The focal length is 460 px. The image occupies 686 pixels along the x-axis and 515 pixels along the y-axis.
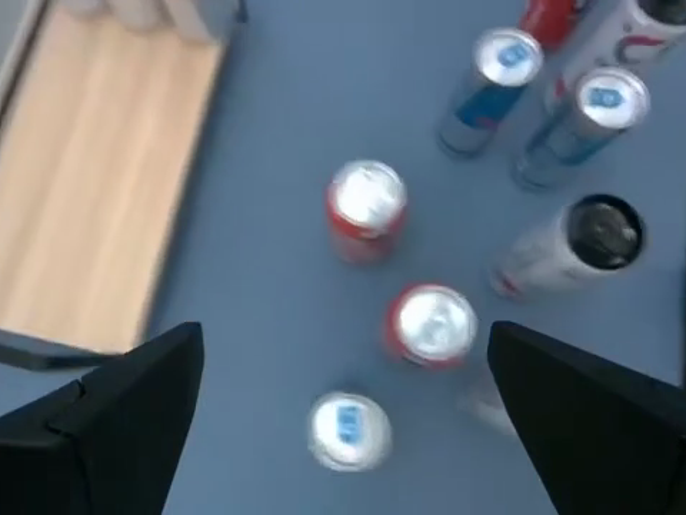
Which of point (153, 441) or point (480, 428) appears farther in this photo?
point (480, 428)

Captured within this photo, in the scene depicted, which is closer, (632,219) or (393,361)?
(632,219)

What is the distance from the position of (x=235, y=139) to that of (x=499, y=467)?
0.425 metres

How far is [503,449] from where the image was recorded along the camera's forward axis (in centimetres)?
44.7

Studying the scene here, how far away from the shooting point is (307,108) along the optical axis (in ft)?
1.698

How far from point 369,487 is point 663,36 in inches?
17.73

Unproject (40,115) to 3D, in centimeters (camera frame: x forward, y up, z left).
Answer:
(45.6, 14.9, 31.6)

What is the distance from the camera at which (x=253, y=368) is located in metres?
0.452

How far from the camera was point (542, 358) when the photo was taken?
89 millimetres

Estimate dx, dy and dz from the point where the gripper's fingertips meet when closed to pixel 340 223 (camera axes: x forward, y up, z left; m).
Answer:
(0.265, 0.047, 0.003)

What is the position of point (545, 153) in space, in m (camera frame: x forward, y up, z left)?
(0.456, 0.098, -0.190)

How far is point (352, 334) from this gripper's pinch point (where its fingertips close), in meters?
0.358

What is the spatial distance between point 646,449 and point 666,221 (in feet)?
1.740

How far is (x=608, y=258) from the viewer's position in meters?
0.327

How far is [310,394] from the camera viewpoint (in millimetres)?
449

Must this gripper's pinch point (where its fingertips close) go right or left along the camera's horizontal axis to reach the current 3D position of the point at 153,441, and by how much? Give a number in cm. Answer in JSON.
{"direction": "left", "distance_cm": 3.3}

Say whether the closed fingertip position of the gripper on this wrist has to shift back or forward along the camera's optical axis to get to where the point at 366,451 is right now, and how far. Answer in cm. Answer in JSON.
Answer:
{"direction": "forward", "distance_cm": 20.1}

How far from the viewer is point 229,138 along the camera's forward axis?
504mm

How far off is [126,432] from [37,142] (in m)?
0.494

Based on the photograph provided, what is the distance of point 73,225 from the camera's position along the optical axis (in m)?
0.430

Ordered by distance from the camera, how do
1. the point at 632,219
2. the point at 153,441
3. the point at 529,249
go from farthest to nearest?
the point at 529,249 → the point at 632,219 → the point at 153,441

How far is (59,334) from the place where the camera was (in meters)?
0.405

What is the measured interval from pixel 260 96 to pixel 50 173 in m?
0.236

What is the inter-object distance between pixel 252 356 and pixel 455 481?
22.4 cm

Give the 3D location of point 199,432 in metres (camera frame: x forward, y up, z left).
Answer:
(0.436, -0.170, 0.140)

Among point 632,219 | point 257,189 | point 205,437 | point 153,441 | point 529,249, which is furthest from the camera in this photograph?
point 257,189
